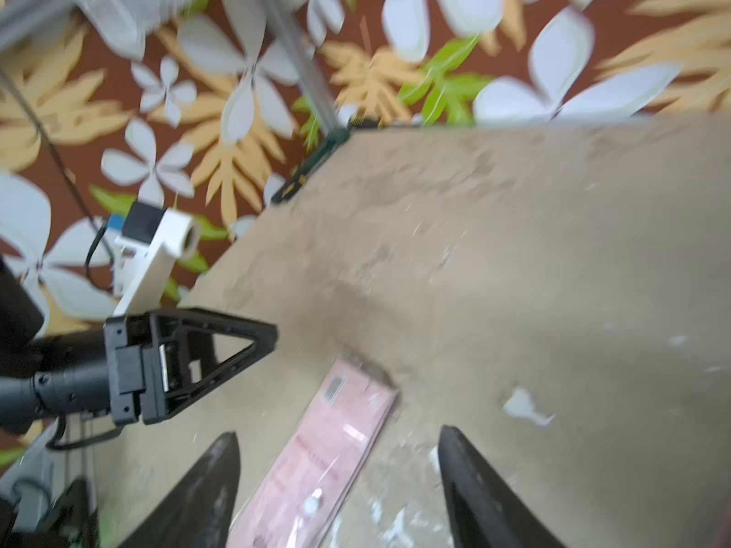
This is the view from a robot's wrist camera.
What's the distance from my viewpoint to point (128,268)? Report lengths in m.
0.217 metres
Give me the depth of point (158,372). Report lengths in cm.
18.0 centimetres
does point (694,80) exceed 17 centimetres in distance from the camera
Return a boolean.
true
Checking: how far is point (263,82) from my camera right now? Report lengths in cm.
62.7 centimetres
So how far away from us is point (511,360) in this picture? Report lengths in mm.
270 millimetres
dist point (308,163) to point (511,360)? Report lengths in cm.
52.9 centimetres
